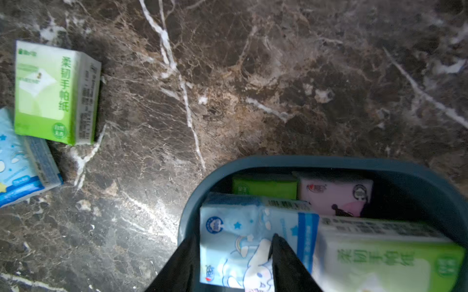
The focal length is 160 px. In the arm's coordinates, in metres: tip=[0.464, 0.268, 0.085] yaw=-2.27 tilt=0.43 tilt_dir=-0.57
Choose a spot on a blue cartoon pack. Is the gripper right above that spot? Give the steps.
Blue cartoon pack: pixel (235, 227)
Going straight down, the gripper lands at: (233, 240)
Gap right in the image ≈ 0.002 m
Gap up in the image ≈ 0.007 m
Image right, in the arm's axes = (cos(yaw), sin(yaw)) = (cos(-2.27), sin(-2.27)) = (-0.644, -0.765)
Image up, in the arm's axes = (-sin(yaw), cos(yaw)) = (0.765, -0.644)
Move = gap right * image right + gap up * image up = 0.002 * (-0.644, -0.765) + 0.007 * (0.765, -0.644) = (0.004, -0.006) m
Goal = tip + move = (0.464, 0.268) + (0.004, -0.006) = (0.468, 0.262) m
Length of the move = sqrt(0.004^2 + (-0.006)^2) = 0.007 m
Lined up (within 0.02 m)? 0.007 < 0.02, so yes
